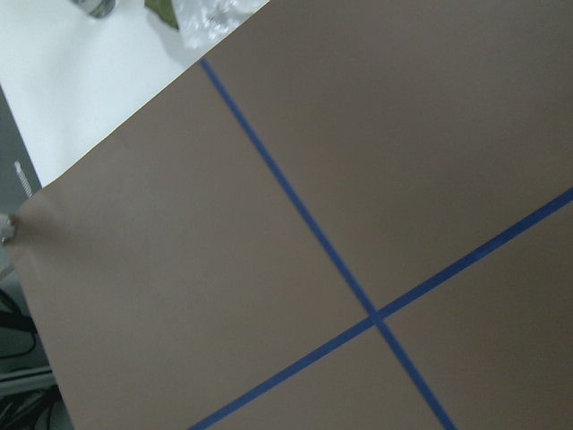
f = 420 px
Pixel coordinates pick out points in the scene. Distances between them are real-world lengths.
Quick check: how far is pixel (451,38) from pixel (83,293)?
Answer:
~54.5 centimetres
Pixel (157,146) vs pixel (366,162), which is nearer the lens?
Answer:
Pixel (366,162)
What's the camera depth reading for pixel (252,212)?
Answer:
~49.1 centimetres
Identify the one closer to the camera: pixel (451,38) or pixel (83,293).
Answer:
Pixel (451,38)
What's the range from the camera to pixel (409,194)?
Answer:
~43.5 centimetres
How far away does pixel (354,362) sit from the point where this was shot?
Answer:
~42.4 centimetres
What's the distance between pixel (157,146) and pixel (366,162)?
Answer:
~28.0 centimetres
